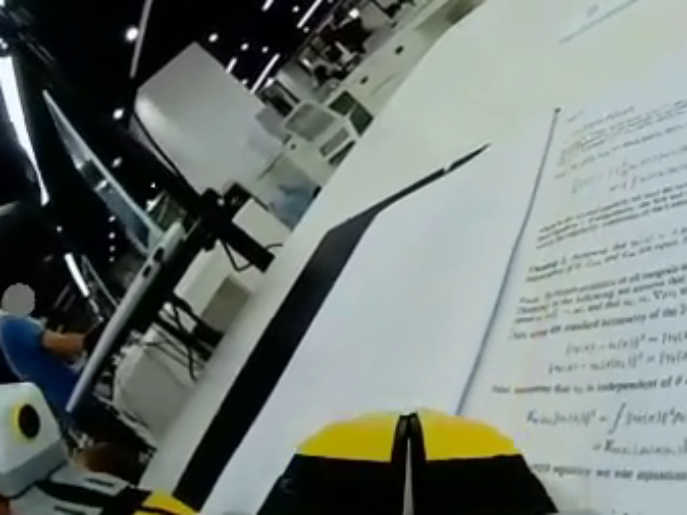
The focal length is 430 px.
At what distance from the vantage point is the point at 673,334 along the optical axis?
8.2cm

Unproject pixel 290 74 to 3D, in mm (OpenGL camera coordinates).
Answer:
(-725, 2323, -5150)

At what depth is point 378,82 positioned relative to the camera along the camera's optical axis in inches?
103.78

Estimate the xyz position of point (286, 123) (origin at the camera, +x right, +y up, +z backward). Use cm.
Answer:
(-48.2, 108.5, -338.5)

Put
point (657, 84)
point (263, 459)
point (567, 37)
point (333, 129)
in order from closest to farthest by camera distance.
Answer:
point (657, 84)
point (263, 459)
point (567, 37)
point (333, 129)

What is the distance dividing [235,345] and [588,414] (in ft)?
1.424

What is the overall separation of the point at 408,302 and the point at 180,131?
4630 mm

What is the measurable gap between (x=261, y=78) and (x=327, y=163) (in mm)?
2620

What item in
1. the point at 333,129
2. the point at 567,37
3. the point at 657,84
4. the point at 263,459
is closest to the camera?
the point at 657,84

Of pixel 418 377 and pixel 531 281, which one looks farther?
pixel 418 377

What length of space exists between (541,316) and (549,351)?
0.015m

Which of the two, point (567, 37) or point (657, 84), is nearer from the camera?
point (657, 84)

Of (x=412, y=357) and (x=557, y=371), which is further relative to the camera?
(x=412, y=357)

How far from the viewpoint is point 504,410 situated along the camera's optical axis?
116 mm

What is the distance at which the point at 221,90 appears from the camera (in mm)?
4458

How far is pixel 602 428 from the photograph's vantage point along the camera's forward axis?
84mm

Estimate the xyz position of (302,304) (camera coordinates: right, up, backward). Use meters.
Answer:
(-0.035, -0.040, -0.371)

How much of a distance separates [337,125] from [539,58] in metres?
2.961

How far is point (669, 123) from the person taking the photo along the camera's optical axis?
124 mm

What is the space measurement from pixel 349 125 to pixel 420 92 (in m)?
2.585

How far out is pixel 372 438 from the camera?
9.6 cm

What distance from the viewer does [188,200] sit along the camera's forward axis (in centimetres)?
61.0

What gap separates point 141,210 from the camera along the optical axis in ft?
1.483
